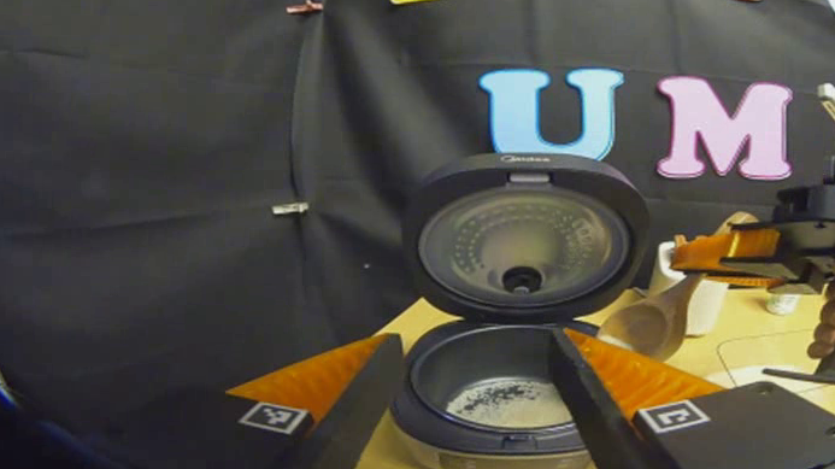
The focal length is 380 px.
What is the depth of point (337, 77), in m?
1.003
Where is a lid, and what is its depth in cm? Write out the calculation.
Location: (527, 223)
Edges: (404, 235), (641, 241)
Span in pixels = √((641 − 404)² + (241 − 235)²) = 237 px
True span ≈ 23.6 cm
Depth = focal length × true span / span in pixels = 380 × 23.6 / 237 = 37.8 cm
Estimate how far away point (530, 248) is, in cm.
39.9
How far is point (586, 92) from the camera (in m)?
0.866
